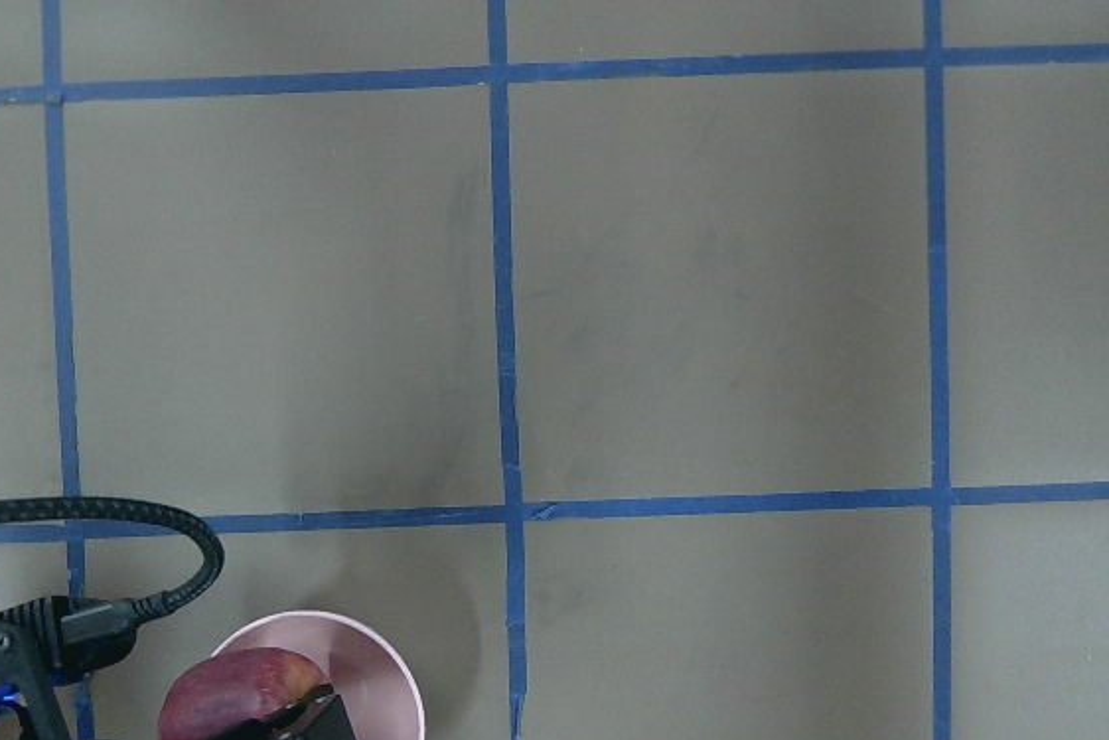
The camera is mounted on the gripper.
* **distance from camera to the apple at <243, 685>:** 36.4 centimetres
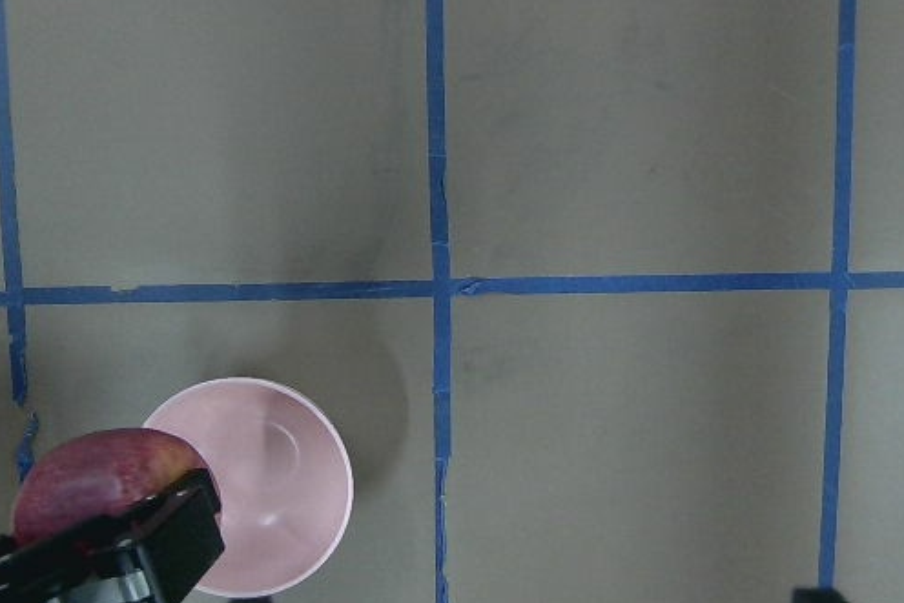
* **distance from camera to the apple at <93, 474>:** 30.7 centimetres
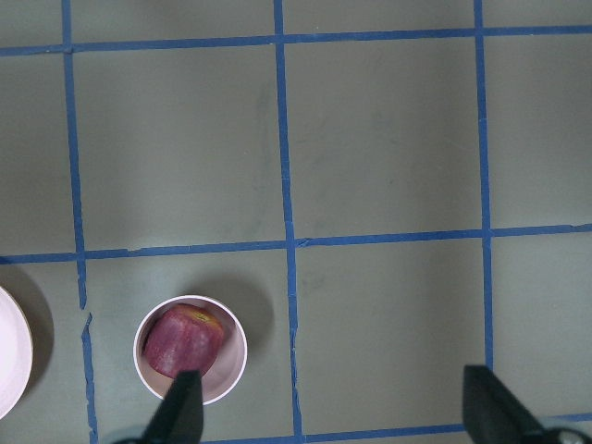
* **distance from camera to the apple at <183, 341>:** 46.3 centimetres
